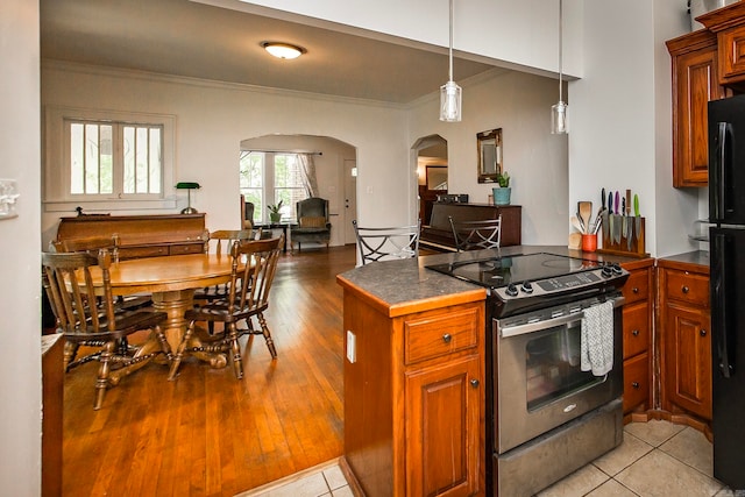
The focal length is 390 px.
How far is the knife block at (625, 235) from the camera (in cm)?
237.9
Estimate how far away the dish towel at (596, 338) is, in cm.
174.9
